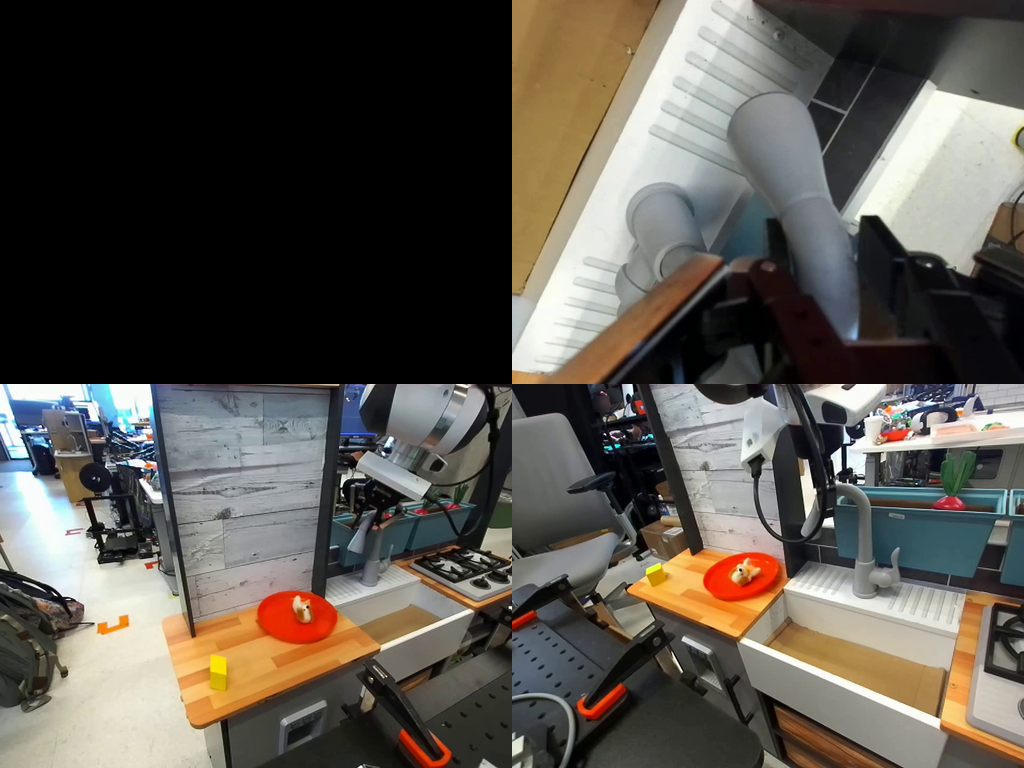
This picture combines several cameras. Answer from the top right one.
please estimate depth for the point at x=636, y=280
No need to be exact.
roughly 28cm

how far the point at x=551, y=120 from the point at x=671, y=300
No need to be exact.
roughly 30cm

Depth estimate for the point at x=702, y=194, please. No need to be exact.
roughly 31cm

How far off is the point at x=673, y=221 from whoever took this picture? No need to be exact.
roughly 27cm

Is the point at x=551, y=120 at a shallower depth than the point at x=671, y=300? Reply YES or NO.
NO

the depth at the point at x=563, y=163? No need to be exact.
roughly 37cm

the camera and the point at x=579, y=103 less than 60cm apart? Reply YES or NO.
YES

